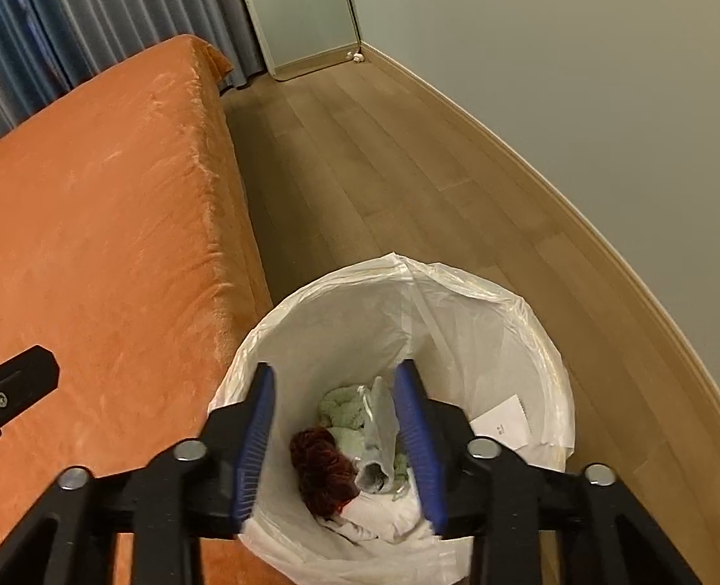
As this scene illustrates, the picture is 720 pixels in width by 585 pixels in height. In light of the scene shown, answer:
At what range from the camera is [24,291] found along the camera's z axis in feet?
1.46

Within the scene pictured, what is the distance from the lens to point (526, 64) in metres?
0.84

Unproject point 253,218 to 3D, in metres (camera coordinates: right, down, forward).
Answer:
(-0.323, -0.224, 1.169)

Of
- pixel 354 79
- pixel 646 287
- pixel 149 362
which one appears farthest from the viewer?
pixel 354 79

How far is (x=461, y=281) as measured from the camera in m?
0.32

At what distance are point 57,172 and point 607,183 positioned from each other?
4.036 feet

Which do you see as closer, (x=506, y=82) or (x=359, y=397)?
(x=359, y=397)

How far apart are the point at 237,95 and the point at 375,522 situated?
194.6cm

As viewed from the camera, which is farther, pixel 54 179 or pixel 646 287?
pixel 646 287

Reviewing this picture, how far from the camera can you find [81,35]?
120.5cm

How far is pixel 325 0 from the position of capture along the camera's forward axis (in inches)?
62.09

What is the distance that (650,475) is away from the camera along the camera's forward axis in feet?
1.96

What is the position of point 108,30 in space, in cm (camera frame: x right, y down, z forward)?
(-114.4, -120.6, 126.9)

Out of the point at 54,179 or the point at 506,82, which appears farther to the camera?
the point at 506,82

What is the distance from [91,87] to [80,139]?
487 mm

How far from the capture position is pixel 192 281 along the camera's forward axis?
0.41 meters

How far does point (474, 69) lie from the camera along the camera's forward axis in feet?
3.49

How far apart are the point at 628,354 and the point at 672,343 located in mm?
119

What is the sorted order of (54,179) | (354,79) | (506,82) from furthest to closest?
1. (354,79)
2. (506,82)
3. (54,179)

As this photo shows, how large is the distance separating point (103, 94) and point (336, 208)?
0.79 m

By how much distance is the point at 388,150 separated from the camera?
1281 mm

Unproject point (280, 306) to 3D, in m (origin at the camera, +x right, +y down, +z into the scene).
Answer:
(-0.064, 0.011, 0.320)

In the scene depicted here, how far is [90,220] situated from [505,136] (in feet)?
3.63
